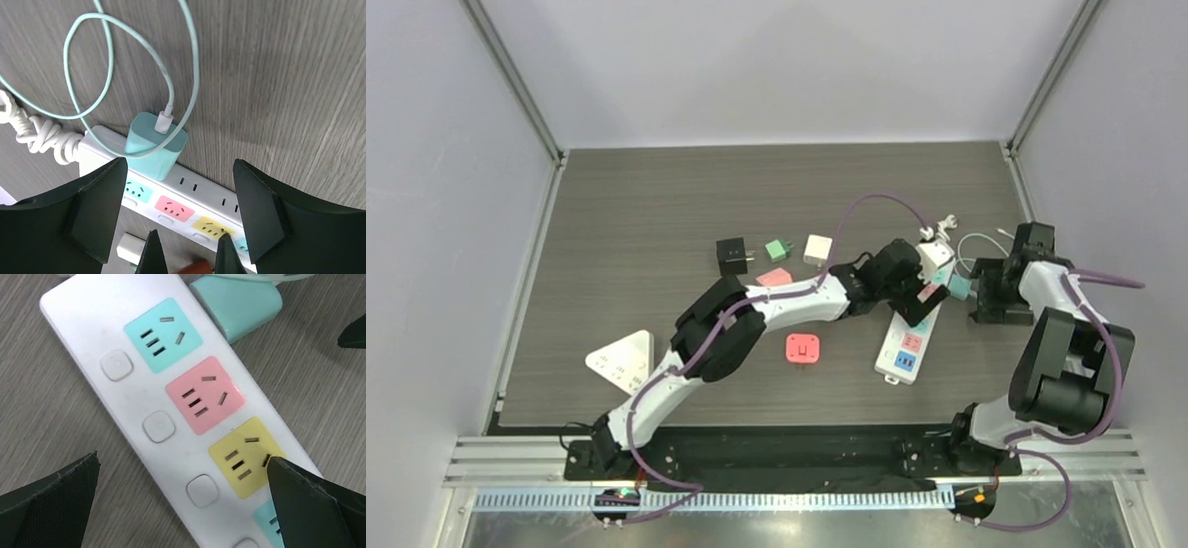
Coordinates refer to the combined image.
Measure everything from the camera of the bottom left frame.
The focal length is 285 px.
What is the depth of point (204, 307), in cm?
16.6
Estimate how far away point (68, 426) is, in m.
0.184
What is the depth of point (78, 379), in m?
0.187
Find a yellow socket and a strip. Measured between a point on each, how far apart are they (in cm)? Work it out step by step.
Yellow socket: at (243, 457), depth ≈ 15.5 cm
Strip: at (176, 417), depth ≈ 15.6 cm
Gap in the image plane ≈ 4.2 cm
Depth gap = 15.6 − 15.5 = 0.1 cm
Total distance = √(gap in the image plane² + depth gap²) = √(4.2² + 0.1²) = 4.2 cm
